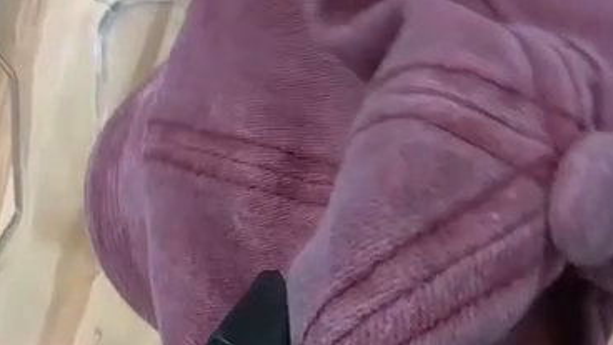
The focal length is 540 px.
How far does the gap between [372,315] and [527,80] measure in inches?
1.68

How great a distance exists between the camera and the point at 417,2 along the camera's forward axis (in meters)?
0.096

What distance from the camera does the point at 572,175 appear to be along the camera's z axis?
0.080 meters

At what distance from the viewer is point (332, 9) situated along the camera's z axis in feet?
0.368

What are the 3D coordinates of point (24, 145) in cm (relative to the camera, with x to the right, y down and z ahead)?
(-14.4, -1.4, 26.3)

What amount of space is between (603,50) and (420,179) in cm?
4.3

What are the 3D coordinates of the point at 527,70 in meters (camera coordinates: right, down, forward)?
(0.032, -0.015, 0.084)

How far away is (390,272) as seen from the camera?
72 mm

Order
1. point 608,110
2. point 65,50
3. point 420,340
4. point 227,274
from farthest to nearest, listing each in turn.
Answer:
1. point 65,50
2. point 227,274
3. point 608,110
4. point 420,340

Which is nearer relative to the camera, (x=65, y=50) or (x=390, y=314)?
(x=390, y=314)

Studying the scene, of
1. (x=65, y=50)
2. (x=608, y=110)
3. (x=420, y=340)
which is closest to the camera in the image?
(x=420, y=340)

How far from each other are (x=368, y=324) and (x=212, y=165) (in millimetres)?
65

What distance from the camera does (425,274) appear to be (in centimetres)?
7.2

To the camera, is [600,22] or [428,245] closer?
[428,245]

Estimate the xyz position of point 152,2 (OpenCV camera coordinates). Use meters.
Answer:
(-0.075, -0.082, 0.260)

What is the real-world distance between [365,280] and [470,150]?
0.082 ft

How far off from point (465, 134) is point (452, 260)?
0.063 feet

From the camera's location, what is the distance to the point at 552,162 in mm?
82

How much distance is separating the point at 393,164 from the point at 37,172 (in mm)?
239

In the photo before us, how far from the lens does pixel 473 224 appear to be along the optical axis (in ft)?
0.252

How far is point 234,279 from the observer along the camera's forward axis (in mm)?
118

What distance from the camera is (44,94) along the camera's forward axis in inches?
10.26
